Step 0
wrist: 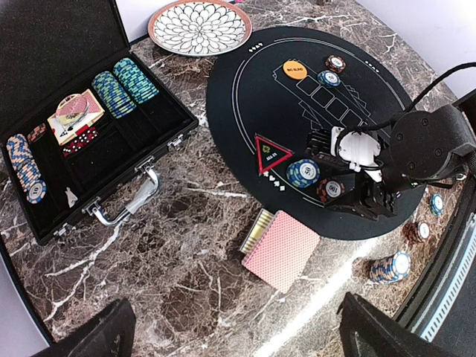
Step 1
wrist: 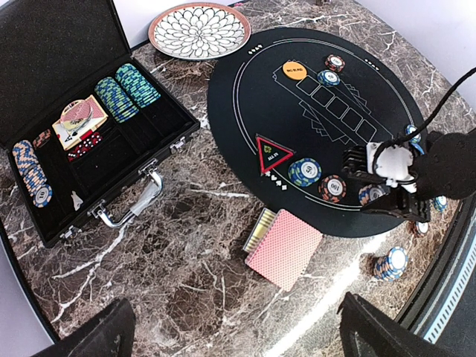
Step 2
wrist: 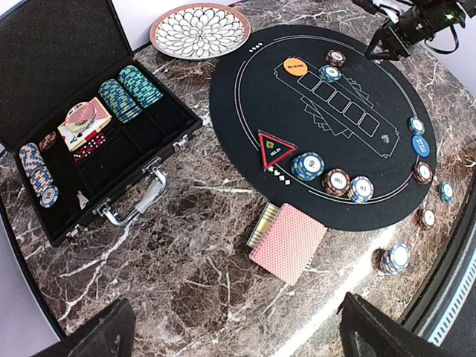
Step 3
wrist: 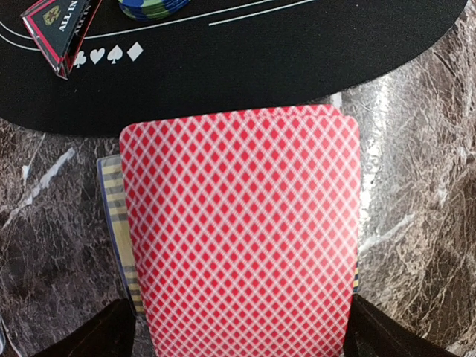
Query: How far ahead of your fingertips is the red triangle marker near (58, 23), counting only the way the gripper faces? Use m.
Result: 0.059 meters
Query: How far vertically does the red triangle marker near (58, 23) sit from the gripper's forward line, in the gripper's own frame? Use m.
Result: up by 0.124 meters
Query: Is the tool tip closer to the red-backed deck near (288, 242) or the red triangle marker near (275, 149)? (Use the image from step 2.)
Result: the red-backed deck
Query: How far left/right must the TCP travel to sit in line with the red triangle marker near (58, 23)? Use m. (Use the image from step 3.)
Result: left by 0.096 meters
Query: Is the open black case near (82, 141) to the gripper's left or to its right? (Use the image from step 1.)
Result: left
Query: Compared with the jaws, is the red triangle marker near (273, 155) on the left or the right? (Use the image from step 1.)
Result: right
